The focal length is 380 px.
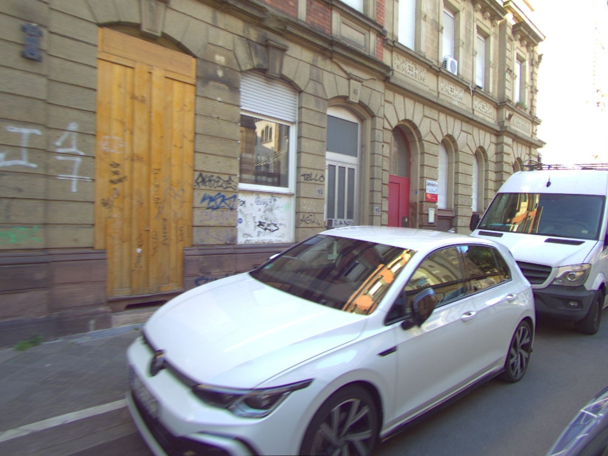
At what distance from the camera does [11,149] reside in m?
3.92

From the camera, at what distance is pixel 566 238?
5822mm

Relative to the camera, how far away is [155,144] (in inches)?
201

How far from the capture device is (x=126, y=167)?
4915 millimetres

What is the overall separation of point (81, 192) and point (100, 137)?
2.39 feet

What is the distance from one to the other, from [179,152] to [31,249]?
2.21 m

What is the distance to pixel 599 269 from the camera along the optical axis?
5.57m

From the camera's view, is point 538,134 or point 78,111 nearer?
point 78,111

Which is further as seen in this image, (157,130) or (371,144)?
(371,144)

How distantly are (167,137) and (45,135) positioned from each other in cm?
149

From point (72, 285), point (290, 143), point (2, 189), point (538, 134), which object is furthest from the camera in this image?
point (538, 134)

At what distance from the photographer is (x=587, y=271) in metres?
5.39

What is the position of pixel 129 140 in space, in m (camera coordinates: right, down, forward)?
(-2.31, -1.12, 4.90)

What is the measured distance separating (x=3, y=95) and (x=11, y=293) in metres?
2.03

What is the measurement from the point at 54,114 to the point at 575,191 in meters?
7.82

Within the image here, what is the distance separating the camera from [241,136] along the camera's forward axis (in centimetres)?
676

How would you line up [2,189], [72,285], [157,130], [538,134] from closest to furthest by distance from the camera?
[2,189] → [72,285] → [157,130] → [538,134]

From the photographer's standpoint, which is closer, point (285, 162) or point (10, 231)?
point (10, 231)

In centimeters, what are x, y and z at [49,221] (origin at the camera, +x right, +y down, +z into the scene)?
(-296, -7, 427)

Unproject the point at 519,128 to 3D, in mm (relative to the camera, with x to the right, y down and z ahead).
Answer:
(7550, -3361, 13522)

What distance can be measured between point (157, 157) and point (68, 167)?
110 cm

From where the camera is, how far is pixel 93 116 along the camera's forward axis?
15.0 feet

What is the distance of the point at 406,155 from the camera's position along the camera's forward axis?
33.8 feet
